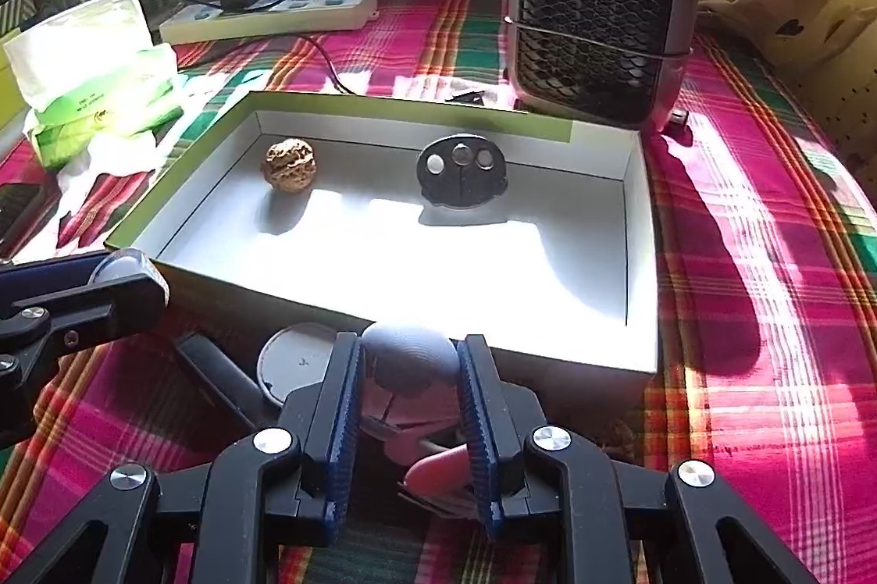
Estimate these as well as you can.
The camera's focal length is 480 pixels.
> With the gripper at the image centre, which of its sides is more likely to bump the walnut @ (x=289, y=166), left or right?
left
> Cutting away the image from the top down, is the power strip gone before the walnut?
yes
